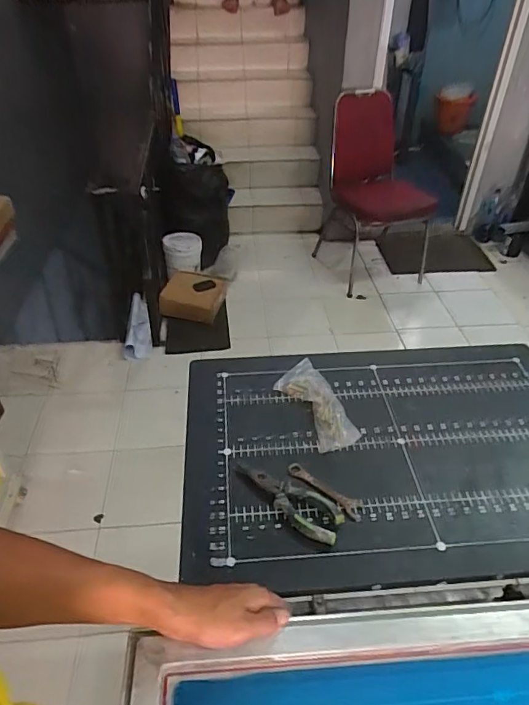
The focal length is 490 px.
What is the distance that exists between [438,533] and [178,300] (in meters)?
2.216

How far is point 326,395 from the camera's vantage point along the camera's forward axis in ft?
2.483

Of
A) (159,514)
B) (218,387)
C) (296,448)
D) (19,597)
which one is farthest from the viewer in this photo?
(159,514)

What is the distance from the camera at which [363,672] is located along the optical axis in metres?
0.480

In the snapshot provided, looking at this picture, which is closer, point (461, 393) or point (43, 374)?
point (461, 393)

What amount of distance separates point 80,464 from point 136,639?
1447 mm

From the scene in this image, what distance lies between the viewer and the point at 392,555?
0.580 metres

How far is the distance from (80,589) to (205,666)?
0.145 metres

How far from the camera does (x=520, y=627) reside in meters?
0.495

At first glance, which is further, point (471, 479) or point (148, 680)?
point (471, 479)

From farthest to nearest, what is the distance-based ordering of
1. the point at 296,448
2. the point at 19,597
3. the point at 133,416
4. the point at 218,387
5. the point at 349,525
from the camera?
the point at 133,416
the point at 218,387
the point at 296,448
the point at 349,525
the point at 19,597

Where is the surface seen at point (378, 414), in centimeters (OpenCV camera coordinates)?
(17.4, 9.5, 74.5)

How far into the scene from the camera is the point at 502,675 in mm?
477

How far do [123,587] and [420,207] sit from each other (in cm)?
244.7

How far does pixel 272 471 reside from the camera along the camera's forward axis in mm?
666

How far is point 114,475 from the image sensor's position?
1775 mm

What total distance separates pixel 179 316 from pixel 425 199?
4.742 feet

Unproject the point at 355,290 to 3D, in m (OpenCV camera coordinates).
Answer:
(0.535, -0.362, 2.858)

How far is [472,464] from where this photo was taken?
679 millimetres

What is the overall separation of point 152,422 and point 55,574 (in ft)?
5.381

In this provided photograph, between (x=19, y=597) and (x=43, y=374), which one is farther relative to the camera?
(x=43, y=374)

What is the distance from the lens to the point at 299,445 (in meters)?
0.706

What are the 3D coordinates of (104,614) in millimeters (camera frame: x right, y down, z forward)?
(-147, 242, 450)
